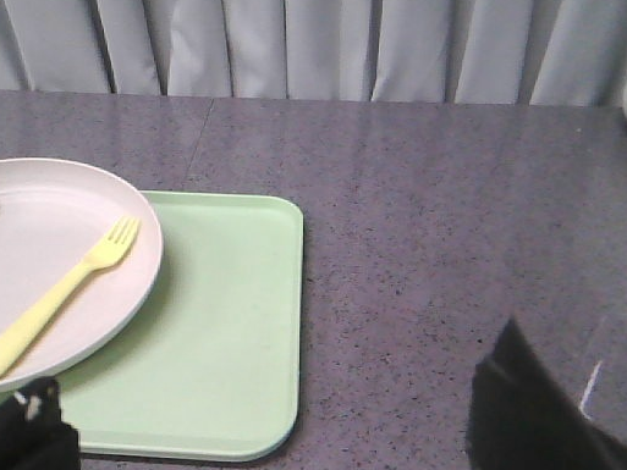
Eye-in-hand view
The side-to-side move that centers the gripper on the fork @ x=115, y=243 is 120 mm left.
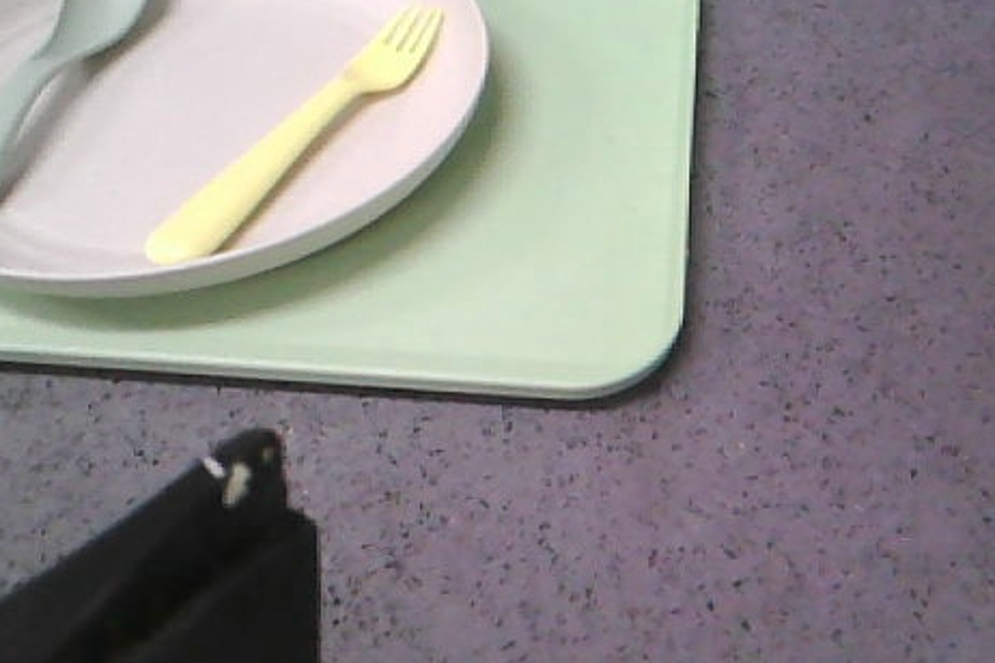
The side-to-side move that centers the gripper on the tray @ x=524, y=276 is 41 mm left.
